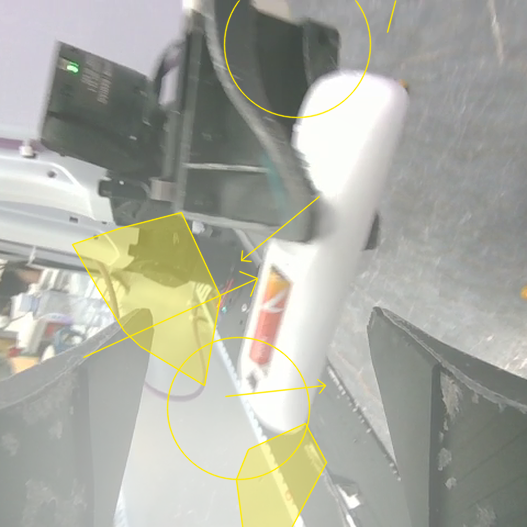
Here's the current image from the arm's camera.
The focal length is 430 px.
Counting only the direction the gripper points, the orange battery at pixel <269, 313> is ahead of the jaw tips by 1.3 cm.
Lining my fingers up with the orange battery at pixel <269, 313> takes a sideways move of 0.4 cm to the right.
